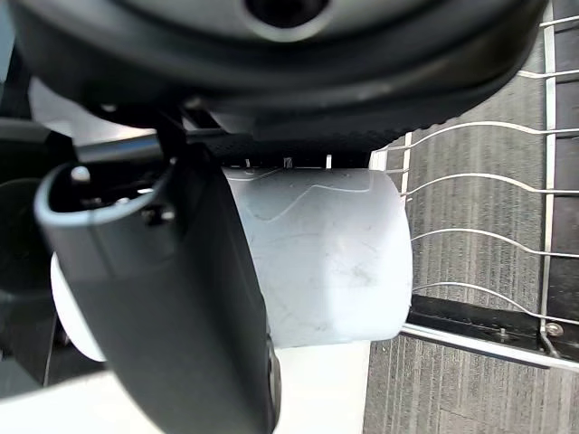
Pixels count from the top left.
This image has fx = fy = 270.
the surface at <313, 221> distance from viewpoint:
9.3 cm
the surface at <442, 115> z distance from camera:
5.5 cm
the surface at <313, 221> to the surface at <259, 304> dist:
3.2 cm
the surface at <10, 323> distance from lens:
13.7 cm
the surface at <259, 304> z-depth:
8.0 cm
